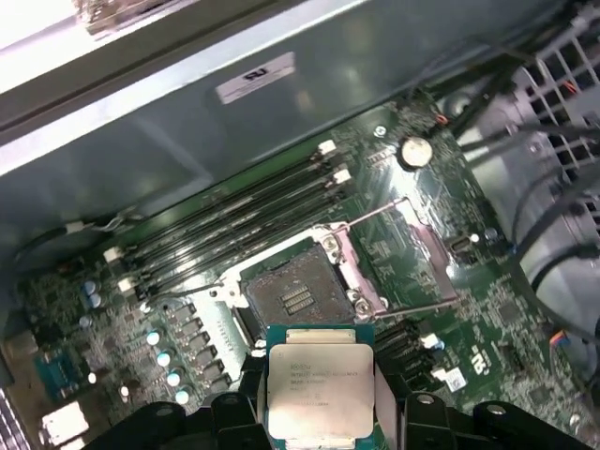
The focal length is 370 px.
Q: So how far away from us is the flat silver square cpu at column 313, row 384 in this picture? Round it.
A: The depth of the flat silver square cpu at column 313, row 384 is 15 centimetres.
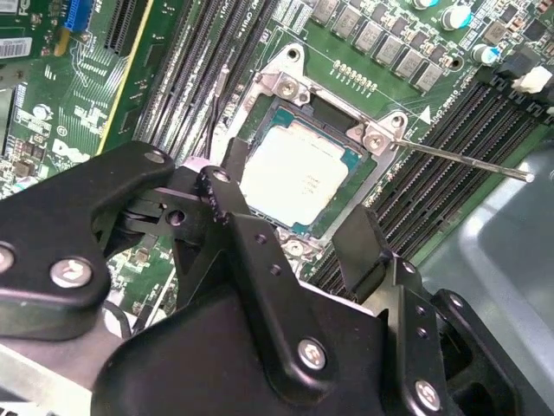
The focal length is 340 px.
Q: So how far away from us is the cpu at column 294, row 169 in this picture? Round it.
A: The depth of the cpu at column 294, row 169 is 16 centimetres.
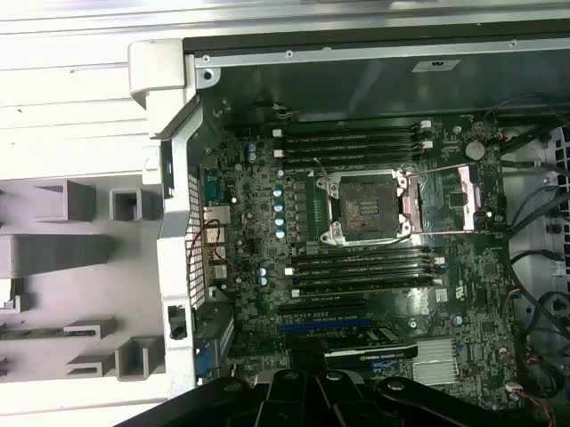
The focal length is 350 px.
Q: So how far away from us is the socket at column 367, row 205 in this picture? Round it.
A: The depth of the socket at column 367, row 205 is 36 centimetres.
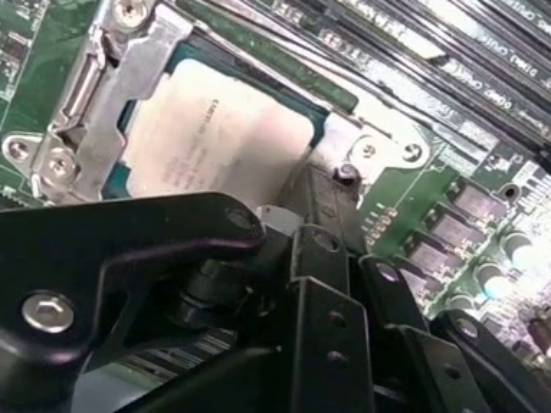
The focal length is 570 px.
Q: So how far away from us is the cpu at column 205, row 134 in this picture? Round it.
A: The depth of the cpu at column 205, row 134 is 15 centimetres.
